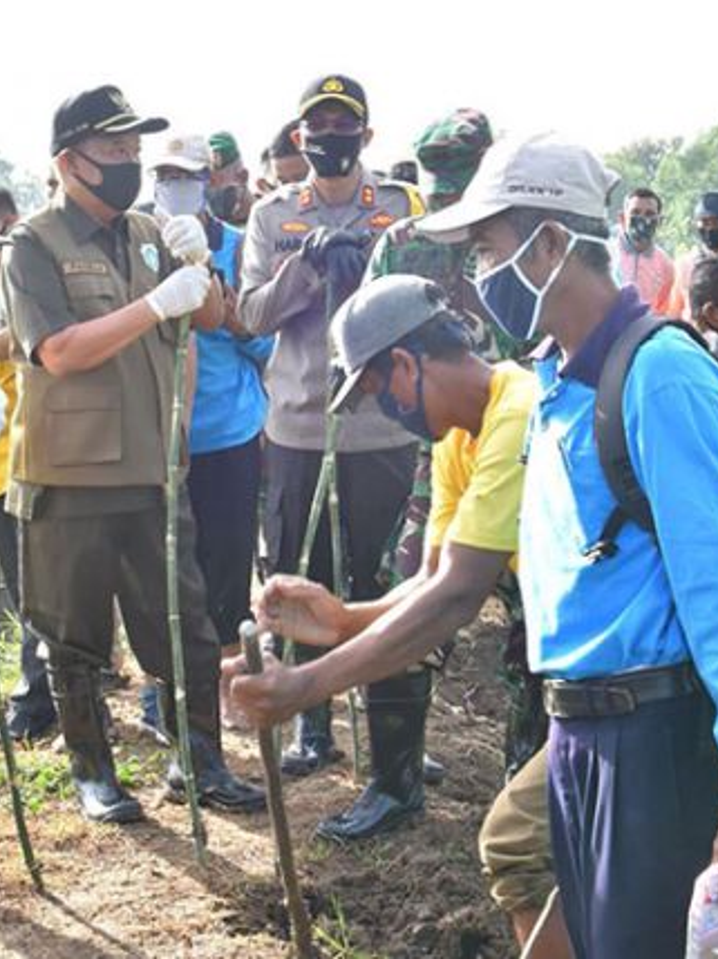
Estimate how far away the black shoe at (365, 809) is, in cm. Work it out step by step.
Opposite edges: (324, 838), (420, 787)
Real size across the view ≈ 39.0 cm
Size in the image = sqrt((420 - 324)^2 + (838 - 787)^2) = 109 px
Focal length ≈ 1530 px
Distance from the camera = focal length * real size / size in the image = 1530 * 39.0 / 109 = 547.4 cm
